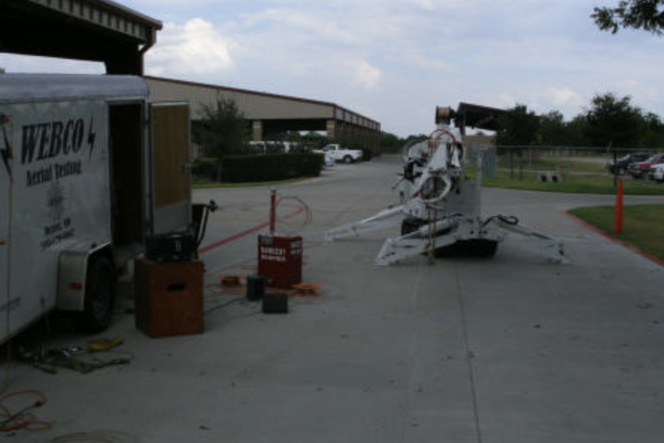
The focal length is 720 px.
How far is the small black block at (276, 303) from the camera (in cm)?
859.4
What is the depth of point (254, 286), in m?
9.219
